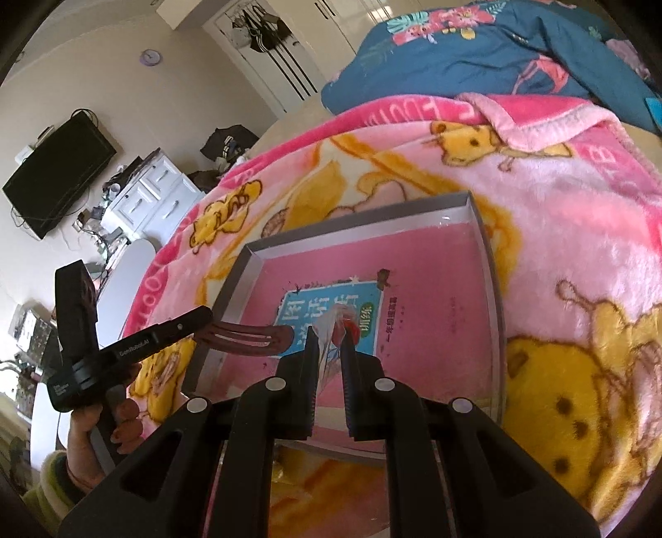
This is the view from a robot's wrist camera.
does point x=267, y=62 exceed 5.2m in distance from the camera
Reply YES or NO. NO.
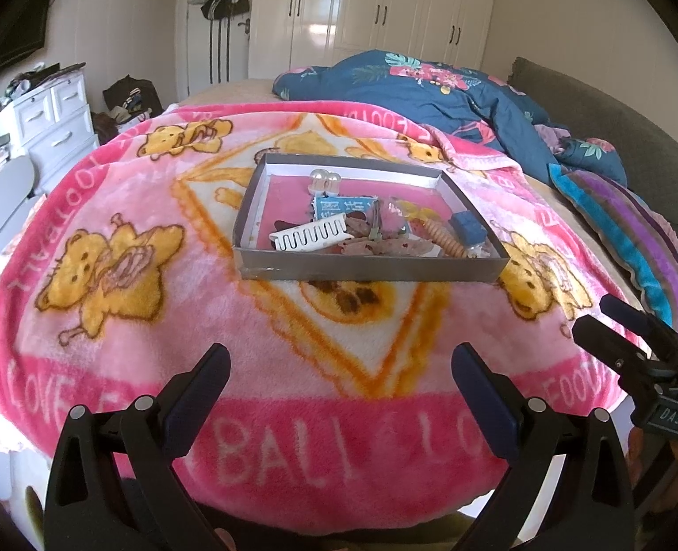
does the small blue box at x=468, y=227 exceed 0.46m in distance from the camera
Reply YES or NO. NO.
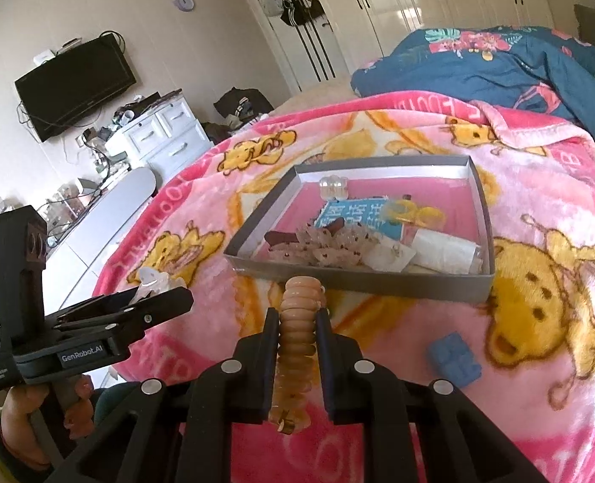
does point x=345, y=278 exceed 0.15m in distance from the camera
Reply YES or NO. YES.
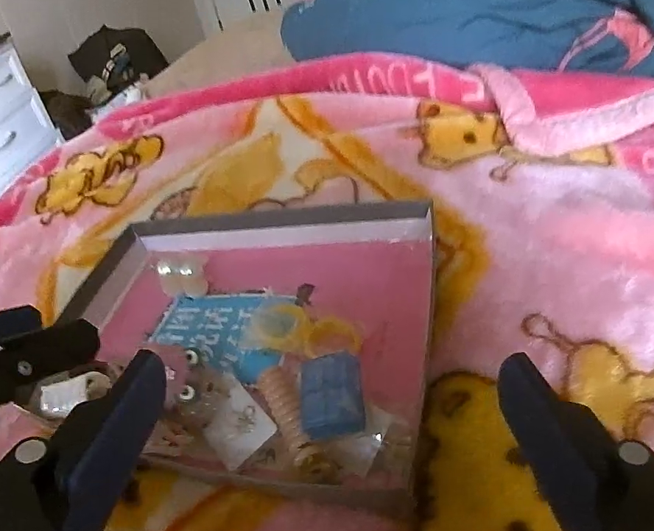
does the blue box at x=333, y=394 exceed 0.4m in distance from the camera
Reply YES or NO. NO.
